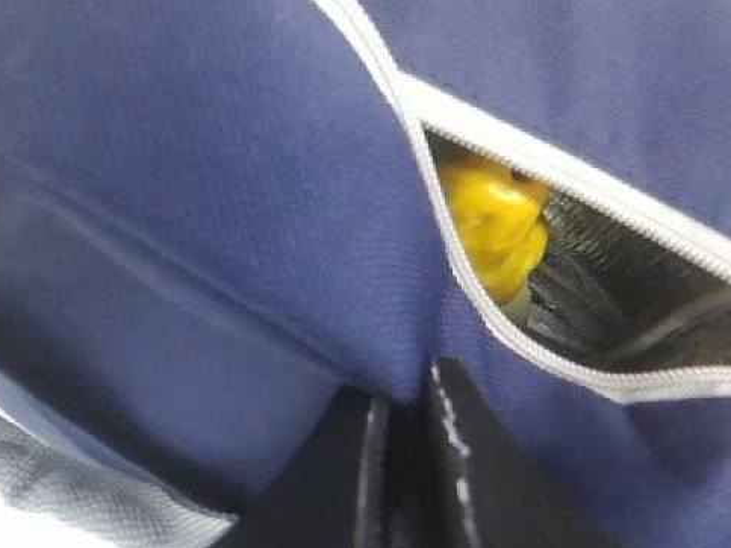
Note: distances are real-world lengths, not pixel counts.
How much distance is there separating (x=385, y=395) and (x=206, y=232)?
33 millimetres

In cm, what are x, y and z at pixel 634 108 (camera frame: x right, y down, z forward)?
(4.4, -2.7, 11.9)

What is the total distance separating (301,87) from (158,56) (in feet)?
0.059

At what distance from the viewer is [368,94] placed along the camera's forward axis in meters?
0.101

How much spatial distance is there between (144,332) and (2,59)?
4.1cm

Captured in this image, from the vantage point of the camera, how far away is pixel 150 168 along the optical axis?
8.8 centimetres

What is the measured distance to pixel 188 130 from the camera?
0.294 ft

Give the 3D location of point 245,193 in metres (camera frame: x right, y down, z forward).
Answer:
(-0.014, -0.010, 0.090)

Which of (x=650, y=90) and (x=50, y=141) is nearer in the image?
(x=50, y=141)

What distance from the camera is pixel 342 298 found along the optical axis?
93mm

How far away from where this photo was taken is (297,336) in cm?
9.9

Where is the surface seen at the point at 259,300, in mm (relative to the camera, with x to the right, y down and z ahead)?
(-13, 3, 92)

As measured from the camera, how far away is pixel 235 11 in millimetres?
95

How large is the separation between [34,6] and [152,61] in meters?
0.015

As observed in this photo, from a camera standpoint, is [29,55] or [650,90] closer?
[29,55]

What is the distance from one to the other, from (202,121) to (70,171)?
16mm

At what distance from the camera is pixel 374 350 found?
9.7 centimetres

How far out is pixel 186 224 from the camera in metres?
0.088

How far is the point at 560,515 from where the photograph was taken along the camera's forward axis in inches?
3.06
